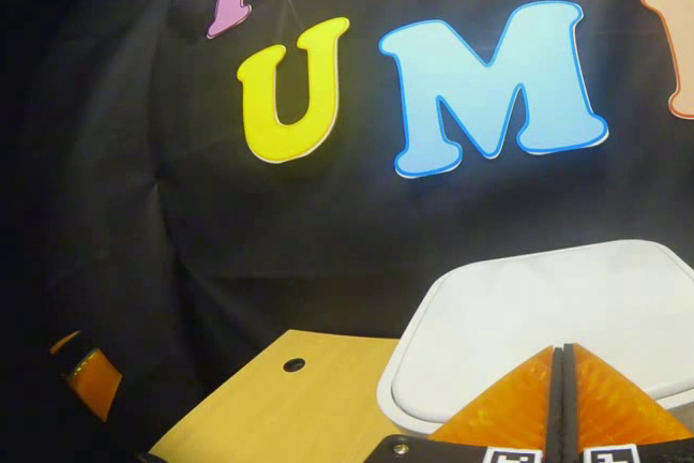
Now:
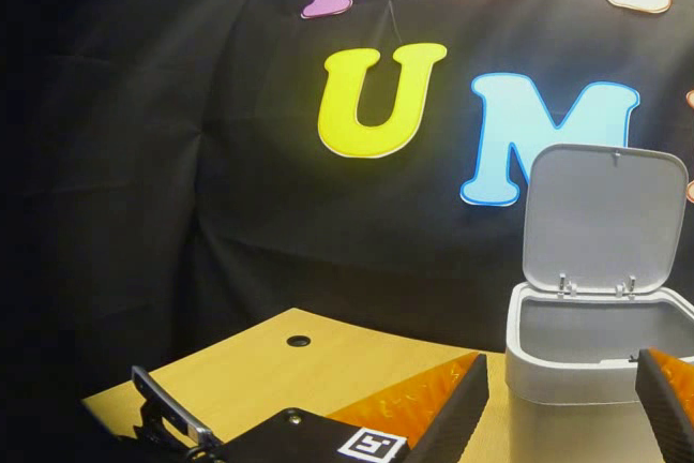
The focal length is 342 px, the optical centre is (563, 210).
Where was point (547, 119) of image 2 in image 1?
[474, 59]
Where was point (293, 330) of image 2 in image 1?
[288, 355]
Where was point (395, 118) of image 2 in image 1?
[314, 107]
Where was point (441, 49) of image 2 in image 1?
[343, 22]
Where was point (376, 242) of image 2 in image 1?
[335, 244]
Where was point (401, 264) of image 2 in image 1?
[365, 261]
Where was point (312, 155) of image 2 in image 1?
[251, 171]
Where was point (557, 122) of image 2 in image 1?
[486, 59]
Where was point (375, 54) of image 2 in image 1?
[280, 49]
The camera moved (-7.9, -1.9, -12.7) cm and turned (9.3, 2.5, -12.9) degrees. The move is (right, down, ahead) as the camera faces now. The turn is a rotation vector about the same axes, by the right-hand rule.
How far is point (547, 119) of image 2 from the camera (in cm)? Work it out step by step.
In image 1: (474, 59)
Lens distortion: too large to triangulate
Depth ≈ 65.7 cm
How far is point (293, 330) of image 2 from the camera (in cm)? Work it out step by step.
In image 1: (288, 355)
Lens distortion: too large to triangulate
Depth ≈ 52.0 cm
